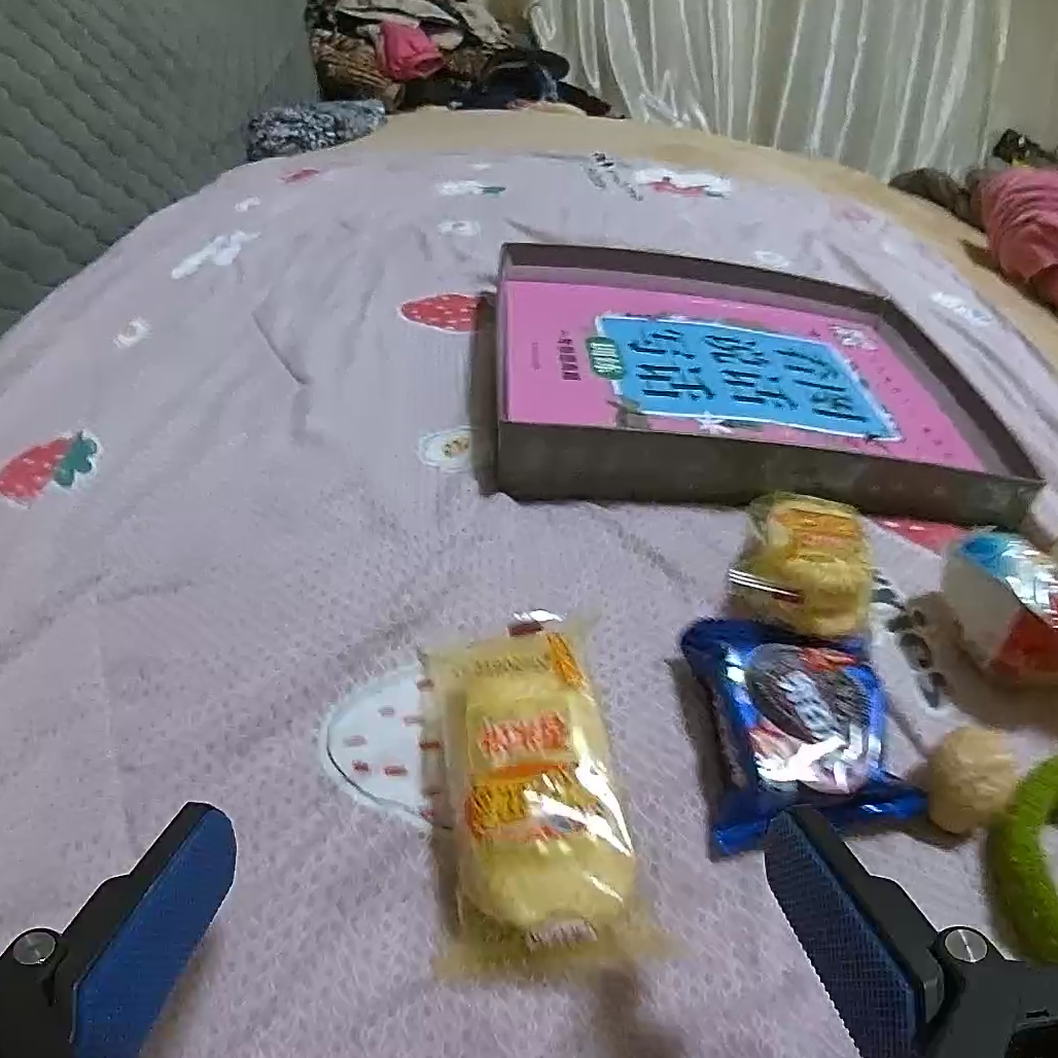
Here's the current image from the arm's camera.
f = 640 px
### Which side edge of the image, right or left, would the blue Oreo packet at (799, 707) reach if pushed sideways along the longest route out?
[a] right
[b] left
b

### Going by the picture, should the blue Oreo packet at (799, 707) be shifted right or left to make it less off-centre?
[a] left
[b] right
a

